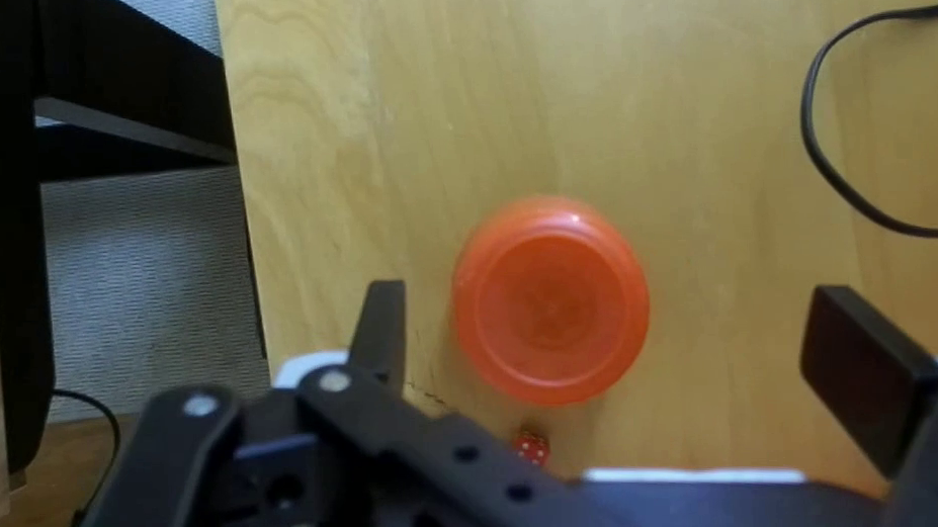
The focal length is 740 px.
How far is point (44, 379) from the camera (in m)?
0.47
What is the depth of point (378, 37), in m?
0.34
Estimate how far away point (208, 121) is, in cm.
76.7
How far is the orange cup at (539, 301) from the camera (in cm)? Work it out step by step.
Real size ~ 5.8 cm
Edge pixels: (451, 301), (649, 301)
Apparent size = 649 - 451 = 198 px
Distance = focal length * real size / apparent size = 740 * 5.8 / 198 = 21.7 cm
